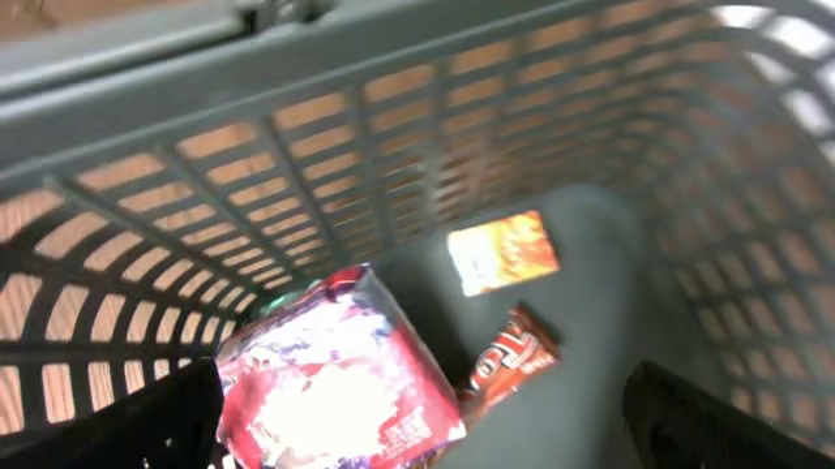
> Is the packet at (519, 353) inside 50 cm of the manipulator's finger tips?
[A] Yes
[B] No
A
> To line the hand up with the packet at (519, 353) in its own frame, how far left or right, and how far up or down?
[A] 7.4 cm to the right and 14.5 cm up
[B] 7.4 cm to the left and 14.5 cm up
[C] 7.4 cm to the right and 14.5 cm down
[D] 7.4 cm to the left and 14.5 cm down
C
